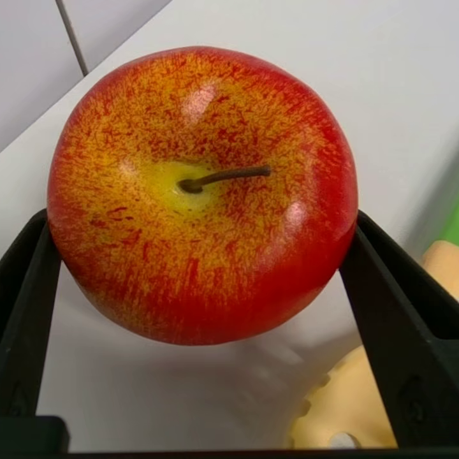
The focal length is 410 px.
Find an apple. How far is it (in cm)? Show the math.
Location: (233, 230)
Endpoints: (48, 195), (356, 195)
Apparent size = 356 − 48 = 308 px
Actual size ≈ 7.0 cm
Distance from the camera = focal length × actual size ÷ apparent size = 410 × 7.0 ÷ 308 = 9.3 cm
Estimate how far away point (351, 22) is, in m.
0.230
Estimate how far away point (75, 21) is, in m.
0.242
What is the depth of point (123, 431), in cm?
14.6
